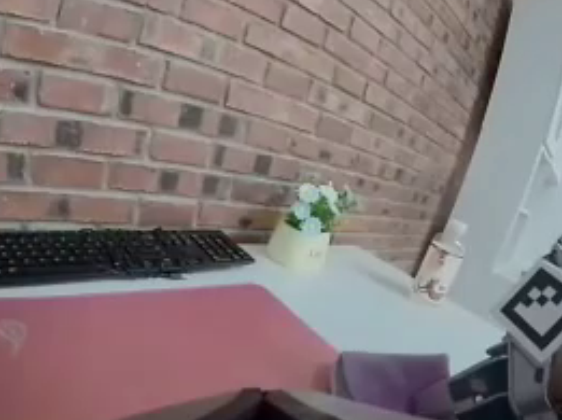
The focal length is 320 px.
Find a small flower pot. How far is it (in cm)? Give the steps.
Location: (296, 250)
Endpoints: (269, 239), (325, 257)
Size in the image = √((325 − 269)² + (257 − 239)²) = 59 px
True size ≈ 11.7 cm
Distance from the camera = focal length × true size ÷ size in the image = 320 × 11.7 ÷ 59 = 63.5 cm
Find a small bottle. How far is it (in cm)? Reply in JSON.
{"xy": [444, 259], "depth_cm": 59.6}
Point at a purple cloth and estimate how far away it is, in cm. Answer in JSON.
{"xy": [410, 384], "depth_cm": 30.7}
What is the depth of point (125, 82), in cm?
45.3
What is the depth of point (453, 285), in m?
1.214
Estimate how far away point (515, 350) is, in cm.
20.9
